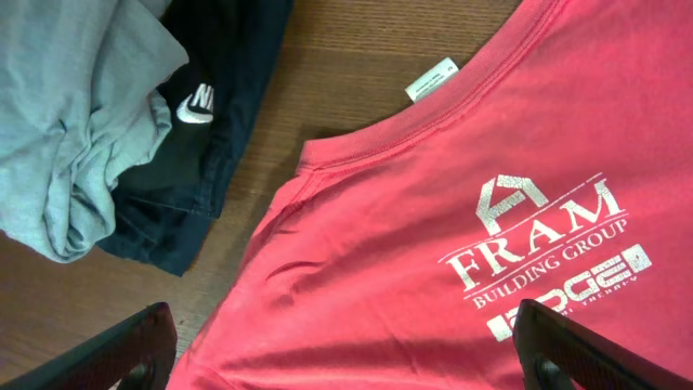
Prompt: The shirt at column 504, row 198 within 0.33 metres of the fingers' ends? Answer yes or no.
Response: yes

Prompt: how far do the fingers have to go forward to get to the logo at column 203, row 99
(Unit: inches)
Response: 5 inches

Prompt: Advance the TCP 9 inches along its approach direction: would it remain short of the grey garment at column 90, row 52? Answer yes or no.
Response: no

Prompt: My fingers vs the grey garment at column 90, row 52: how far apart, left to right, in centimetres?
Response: 12 centimetres left

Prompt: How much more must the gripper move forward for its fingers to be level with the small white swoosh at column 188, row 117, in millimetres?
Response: 132 millimetres

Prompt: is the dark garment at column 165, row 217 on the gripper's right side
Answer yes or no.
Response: no

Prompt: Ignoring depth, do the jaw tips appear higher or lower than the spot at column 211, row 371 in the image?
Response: higher

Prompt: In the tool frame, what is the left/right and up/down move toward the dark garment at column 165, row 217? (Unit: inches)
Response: 5 inches left and 2 inches down

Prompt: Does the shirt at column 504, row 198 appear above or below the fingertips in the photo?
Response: above

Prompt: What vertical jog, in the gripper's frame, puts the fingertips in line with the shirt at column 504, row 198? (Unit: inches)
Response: 1 inch down

